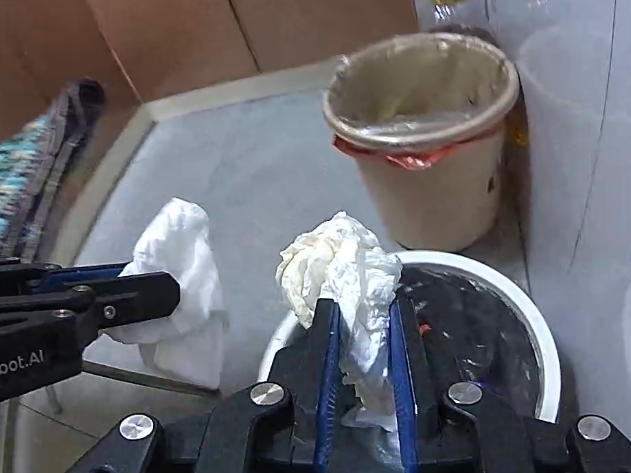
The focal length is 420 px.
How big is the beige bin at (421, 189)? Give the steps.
True size ≈ 34.5 cm
Opposite edges: (395, 240), (432, 33)
Size in pixels = √((432 − 395)² + (240 − 33)²) = 210 px
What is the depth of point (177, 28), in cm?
102.0
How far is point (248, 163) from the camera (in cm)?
99.2
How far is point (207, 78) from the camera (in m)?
1.151
